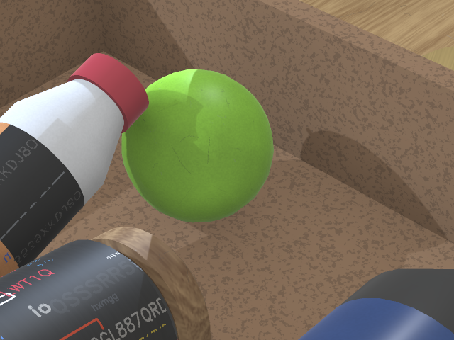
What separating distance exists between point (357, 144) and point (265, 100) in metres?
0.051

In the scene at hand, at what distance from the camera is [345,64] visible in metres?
0.434

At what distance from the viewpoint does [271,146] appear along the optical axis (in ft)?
1.403

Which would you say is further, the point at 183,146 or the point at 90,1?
the point at 90,1

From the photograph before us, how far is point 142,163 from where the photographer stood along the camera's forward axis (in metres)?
0.417

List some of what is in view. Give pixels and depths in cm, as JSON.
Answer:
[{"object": "bottle", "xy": [60, 153], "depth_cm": 37.2}]

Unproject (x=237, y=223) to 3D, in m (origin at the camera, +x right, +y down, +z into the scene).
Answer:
(0.004, 0.023, 0.447)

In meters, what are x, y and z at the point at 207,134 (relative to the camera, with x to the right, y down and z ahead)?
(-0.008, -0.014, 0.405)

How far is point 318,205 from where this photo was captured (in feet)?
1.502

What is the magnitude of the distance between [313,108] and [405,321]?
198 millimetres

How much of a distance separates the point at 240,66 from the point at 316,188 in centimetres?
6.6

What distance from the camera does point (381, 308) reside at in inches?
11.00

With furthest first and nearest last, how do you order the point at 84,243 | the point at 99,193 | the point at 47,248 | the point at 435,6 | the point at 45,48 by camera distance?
the point at 435,6
the point at 45,48
the point at 99,193
the point at 47,248
the point at 84,243

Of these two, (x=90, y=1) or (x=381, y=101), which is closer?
(x=381, y=101)

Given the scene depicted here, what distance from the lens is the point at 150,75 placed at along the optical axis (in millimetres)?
529

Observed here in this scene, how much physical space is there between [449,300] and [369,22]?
1.057ft

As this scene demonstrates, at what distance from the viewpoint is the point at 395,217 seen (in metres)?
0.453

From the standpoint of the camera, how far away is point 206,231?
1.453ft
